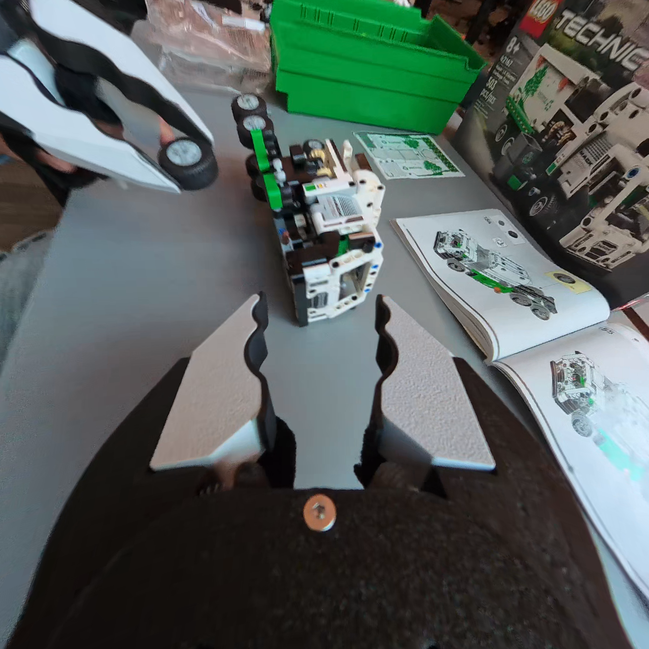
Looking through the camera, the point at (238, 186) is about 0.304m away.
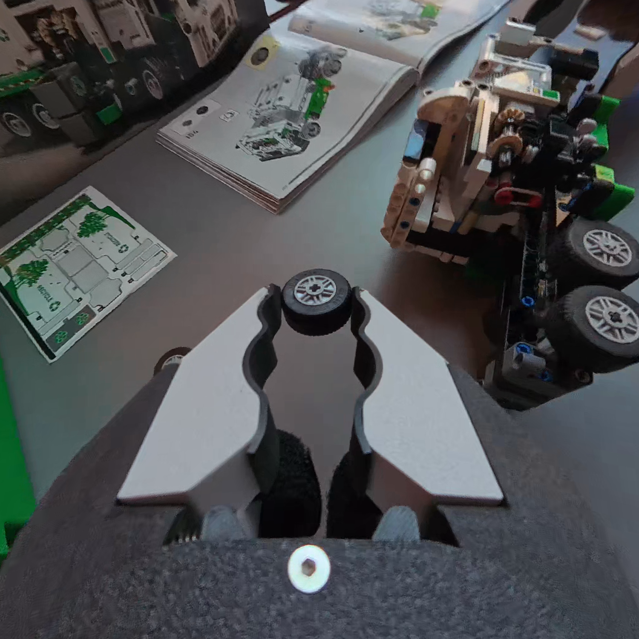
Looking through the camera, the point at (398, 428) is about 0.076m away.
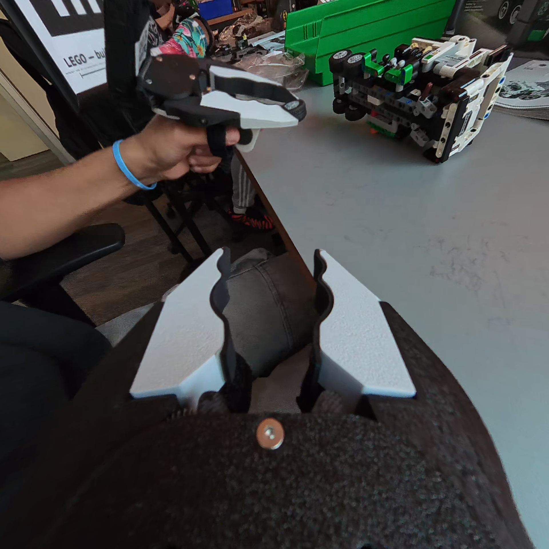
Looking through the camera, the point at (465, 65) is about 0.218m away.
